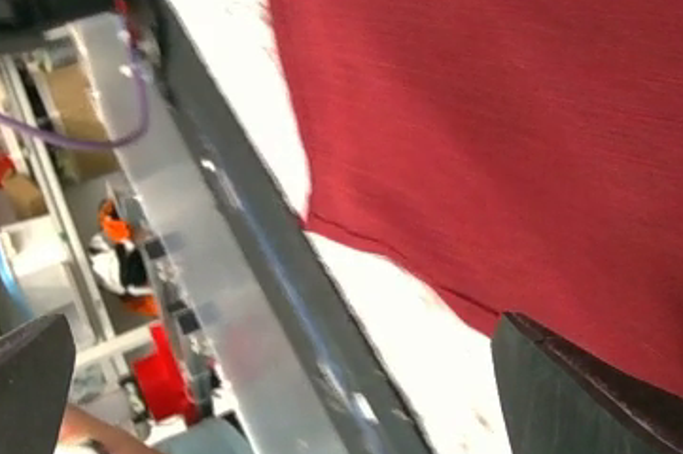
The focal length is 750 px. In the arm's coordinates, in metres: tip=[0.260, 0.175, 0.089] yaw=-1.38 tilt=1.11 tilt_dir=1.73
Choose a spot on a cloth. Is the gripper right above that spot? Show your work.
Cloth: pixel (593, 16)
Spot straight below the gripper: (576, 206)
Error right in the image ≈ -0.012 m (measured in the arm's xy plane; from this camera angle, the point appears right of the landing spot)
Error up in the image ≈ 0.044 m
Image right, in the arm's axes = (cos(yaw), sin(yaw)) = (cos(-1.38), sin(-1.38)) = (0.190, -0.982)
Image up, in the arm's axes = (-sin(yaw), cos(yaw)) = (0.982, 0.190)
Move = error right × image right + error up × image up = -0.012 × (0.190, -0.982) + 0.044 × (0.982, 0.190) = (0.041, 0.020) m
Goal = tip + move = (0.260, 0.175) + (0.041, 0.020) = (0.301, 0.195) m
Length of the move = √(0.041² + 0.020²) = 0.046 m
Lined up (within 0.02 m)? 0.046 ≥ 0.02, so no
